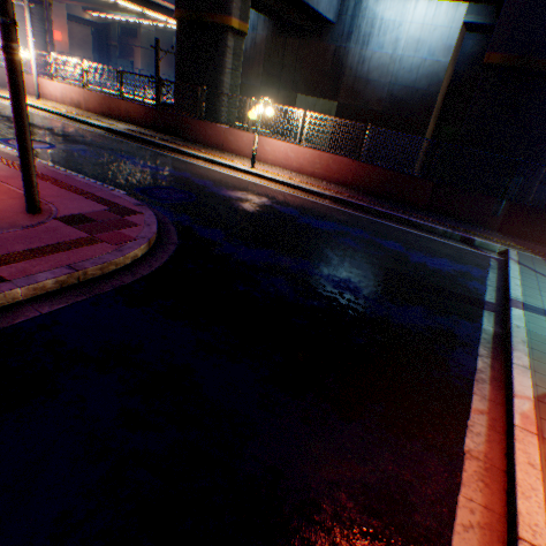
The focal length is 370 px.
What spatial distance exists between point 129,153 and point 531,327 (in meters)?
13.5

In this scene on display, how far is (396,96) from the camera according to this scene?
74.4ft

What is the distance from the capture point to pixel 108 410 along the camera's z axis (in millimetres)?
3339

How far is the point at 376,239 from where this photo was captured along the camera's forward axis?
31.8 ft

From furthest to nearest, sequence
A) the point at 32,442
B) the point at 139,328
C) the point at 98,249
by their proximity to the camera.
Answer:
the point at 98,249 → the point at 139,328 → the point at 32,442

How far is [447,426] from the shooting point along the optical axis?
12.3 feet

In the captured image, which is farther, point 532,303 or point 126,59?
point 126,59

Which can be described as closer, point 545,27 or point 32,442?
point 32,442

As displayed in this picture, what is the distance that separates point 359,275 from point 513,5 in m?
11.1

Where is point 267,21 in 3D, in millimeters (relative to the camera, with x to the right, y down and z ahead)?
(-227, -16380, 25611)

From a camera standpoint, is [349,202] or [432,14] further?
[432,14]

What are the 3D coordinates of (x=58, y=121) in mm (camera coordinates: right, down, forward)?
(-9498, -6669, 17620)

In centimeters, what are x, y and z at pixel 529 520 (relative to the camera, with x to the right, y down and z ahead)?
(203, 195, 266)

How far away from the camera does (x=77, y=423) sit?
3170 mm

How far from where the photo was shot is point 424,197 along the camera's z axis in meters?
13.0

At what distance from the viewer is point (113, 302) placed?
497cm

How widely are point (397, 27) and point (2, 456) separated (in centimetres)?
2604

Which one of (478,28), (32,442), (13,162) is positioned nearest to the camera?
(32,442)

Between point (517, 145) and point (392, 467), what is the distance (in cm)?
1333

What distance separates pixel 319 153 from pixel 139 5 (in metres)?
23.9

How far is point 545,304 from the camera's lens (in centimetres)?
690

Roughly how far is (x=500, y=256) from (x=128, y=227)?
969 centimetres

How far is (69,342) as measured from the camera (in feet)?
13.5
